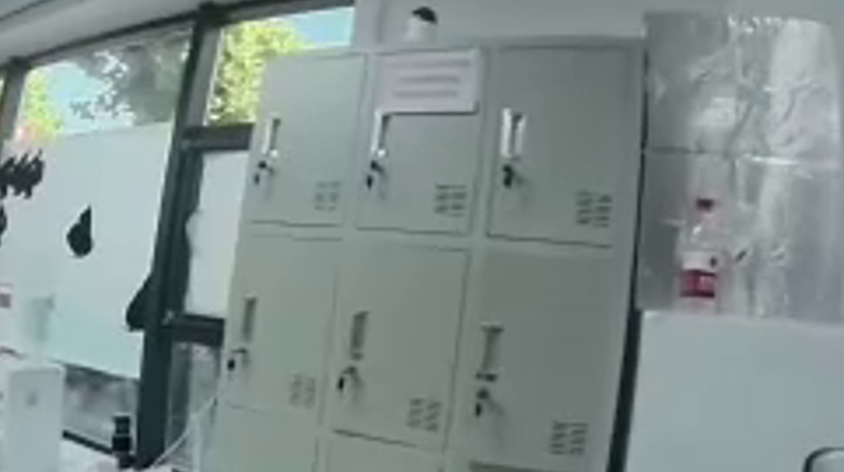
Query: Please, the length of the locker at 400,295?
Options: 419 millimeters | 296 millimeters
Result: 419 millimeters
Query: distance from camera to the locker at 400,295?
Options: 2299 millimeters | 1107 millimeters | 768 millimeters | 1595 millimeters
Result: 1107 millimeters
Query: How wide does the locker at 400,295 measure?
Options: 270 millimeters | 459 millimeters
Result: 270 millimeters
